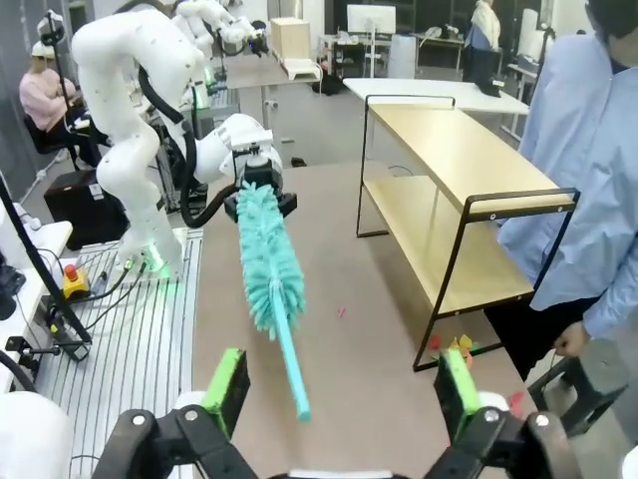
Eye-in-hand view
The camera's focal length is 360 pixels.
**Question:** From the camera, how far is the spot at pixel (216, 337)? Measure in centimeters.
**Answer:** 67.2 cm

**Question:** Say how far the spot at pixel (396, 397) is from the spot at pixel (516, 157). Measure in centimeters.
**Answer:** 45.4 cm

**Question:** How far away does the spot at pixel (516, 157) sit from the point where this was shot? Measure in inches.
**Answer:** 20.5 in

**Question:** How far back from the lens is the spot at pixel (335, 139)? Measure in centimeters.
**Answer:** 357.3 cm

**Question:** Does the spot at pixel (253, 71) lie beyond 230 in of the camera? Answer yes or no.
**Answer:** no

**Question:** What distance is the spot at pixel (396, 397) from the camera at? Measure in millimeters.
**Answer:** 570 mm

